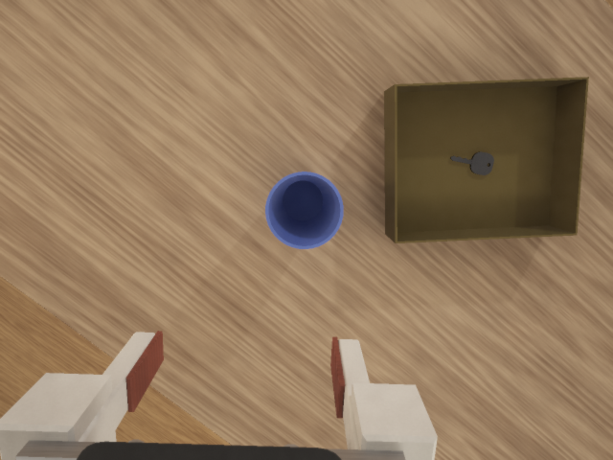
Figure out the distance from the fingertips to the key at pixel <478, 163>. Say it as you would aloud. Sixteen inches.
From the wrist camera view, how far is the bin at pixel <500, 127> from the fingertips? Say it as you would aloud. Seventeen inches.
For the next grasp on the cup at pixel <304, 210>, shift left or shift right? Right.
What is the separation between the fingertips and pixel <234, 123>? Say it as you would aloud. Fourteen inches.
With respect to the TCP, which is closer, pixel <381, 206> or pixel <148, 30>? Pixel <381, 206>.
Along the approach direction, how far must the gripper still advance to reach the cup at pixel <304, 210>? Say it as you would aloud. Thirteen inches.
